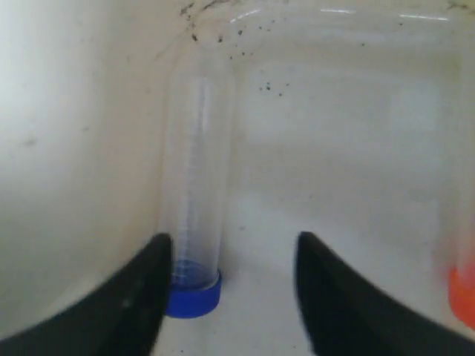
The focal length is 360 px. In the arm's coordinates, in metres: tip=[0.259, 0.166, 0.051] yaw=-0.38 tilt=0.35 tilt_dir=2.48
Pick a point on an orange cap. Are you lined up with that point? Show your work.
Orange cap: at (464, 297)
Spot straight below the gripper: (269, 207)
Error right in the picture ≈ 0.079 m
Error up in the picture ≈ -0.021 m
Picture right, in the arm's axes = (cos(yaw), sin(yaw)) = (cos(-0.38), sin(-0.38)) = (0.929, -0.371)
Picture up, in the arm's axes = (-sin(yaw), cos(yaw)) = (0.371, 0.929)
Move = error right · picture right + error up · picture up = 0.079 · (0.929, -0.371) + (-0.021) · (0.371, 0.929) = (0.066, -0.049) m
Goal = tip + move = (0.259, 0.166) + (0.066, -0.049) = (0.325, 0.117) m
Length of the move = √(0.066² + (-0.049)²) = 0.082 m
Lined up (within 0.02 m)? 0.082 ≥ 0.02, so no
